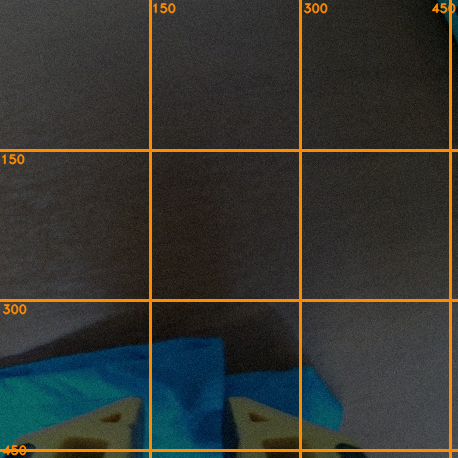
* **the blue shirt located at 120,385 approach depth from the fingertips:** 1.7 cm.
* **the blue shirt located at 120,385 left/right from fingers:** Left by 2.8 cm.
